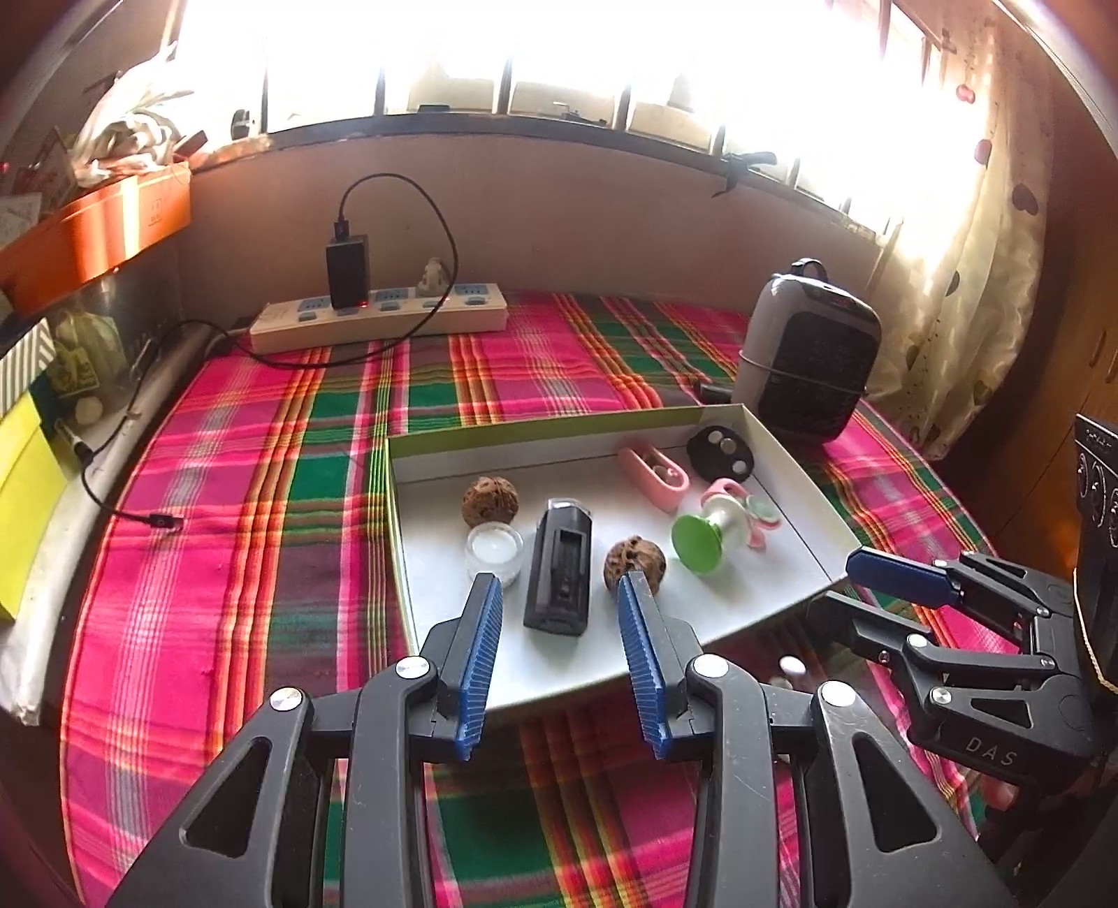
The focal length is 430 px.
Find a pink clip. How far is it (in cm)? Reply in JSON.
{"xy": [650, 471], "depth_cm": 24.8}
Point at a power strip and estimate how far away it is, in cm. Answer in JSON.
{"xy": [475, 307], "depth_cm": 37.8}
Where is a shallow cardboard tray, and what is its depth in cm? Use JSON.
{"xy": [553, 458], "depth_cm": 26.2}
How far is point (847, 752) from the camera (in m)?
0.048
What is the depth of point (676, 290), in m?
0.543
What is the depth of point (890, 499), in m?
0.300
